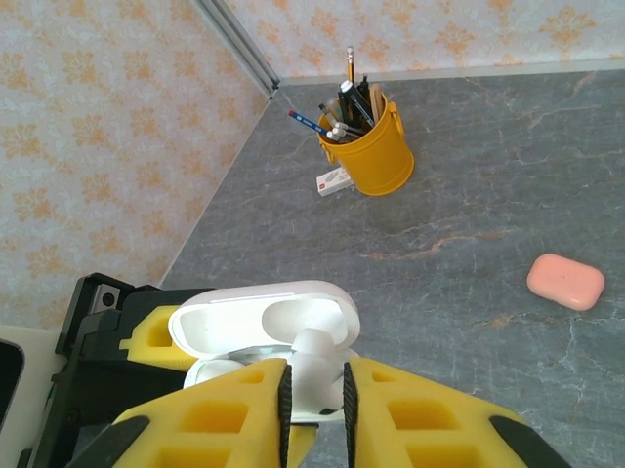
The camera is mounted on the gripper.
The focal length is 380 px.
As for the spot at (522, 325) and the spot at (62, 205), the farther away is the spot at (62, 205).
As for the spot at (183, 152) and the spot at (125, 352), the farther away is the spot at (183, 152).
As for the spot at (359, 18) and the spot at (390, 237), the farther away is the spot at (359, 18).
Measured from the camera, the spot at (609, 126) is 42.8 centimeters away.
